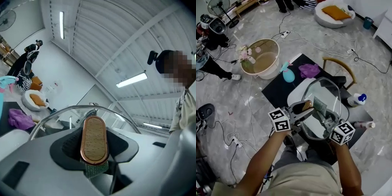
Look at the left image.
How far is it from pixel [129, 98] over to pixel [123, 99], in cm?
They're about 34.8 centimetres apart.

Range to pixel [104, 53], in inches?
Looks like 70.0 inches.

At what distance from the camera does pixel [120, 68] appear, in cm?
Somewhere near 191.7 centimetres.

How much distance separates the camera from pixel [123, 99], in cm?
The camera is 308.6 centimetres from pixel [123, 99].

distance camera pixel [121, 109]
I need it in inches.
Close to 144.7 inches.

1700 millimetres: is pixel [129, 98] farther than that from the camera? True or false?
True.

